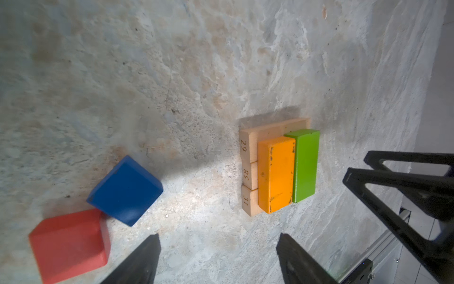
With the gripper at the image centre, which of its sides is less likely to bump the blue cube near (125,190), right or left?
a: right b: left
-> a: right
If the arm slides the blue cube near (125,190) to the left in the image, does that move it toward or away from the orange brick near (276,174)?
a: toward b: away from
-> b: away from
